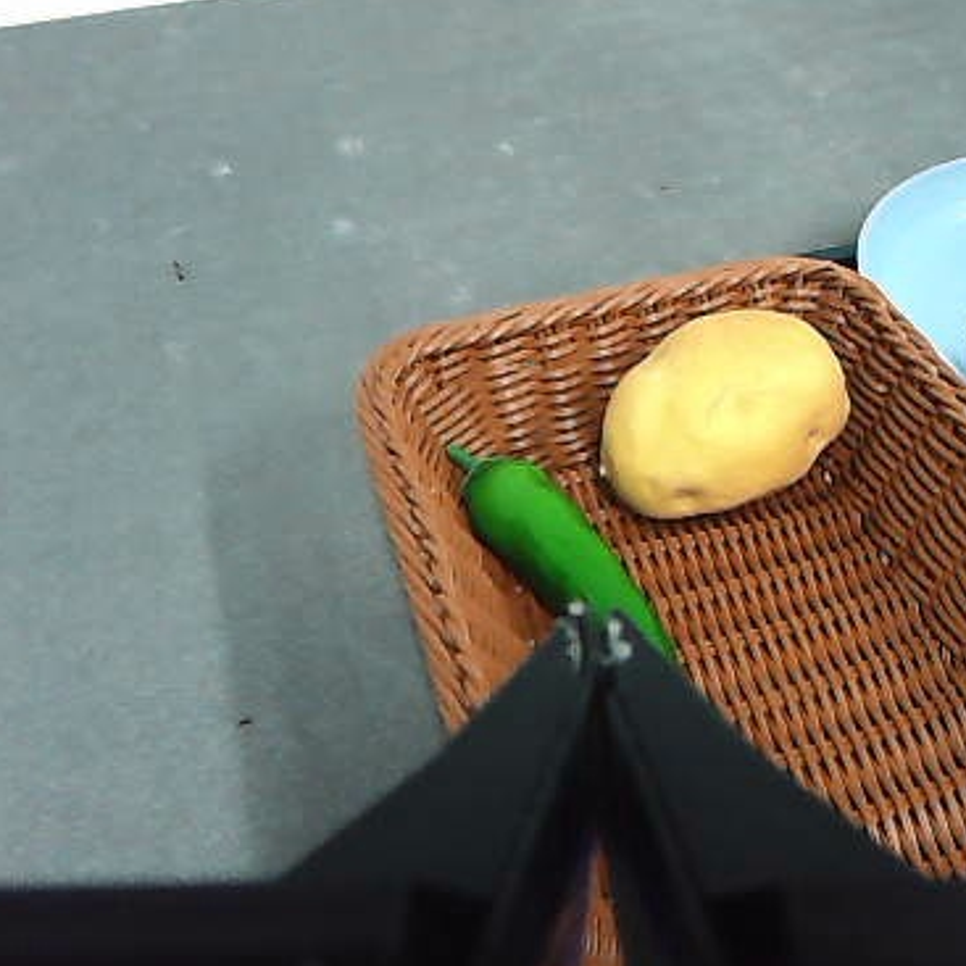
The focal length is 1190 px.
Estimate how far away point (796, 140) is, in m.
0.63
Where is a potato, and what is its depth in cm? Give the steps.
Location: (730, 409)
Endpoints: (603, 454), (839, 366)
Size in pixels = √((839 − 603)² + (454 − 366)²) = 252 px
Real size ≈ 8.6 cm
Distance from the camera = focal length × real size ÷ size in pixels = 1190 × 8.6 ÷ 252 = 40.6 cm
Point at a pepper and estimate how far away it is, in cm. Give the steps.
Location: (527, 519)
Endpoints: (530, 582), (590, 527)
Size in pixels = √((590 − 530)² + (582 − 527)²) = 81 px
Real size ≈ 2.6 cm
Distance from the camera = focal length × real size ÷ size in pixels = 1190 × 2.6 ÷ 81 = 38.2 cm
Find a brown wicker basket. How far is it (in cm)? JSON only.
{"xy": [912, 625], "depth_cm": 39.0}
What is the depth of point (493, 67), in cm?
68.4
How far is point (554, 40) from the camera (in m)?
0.71
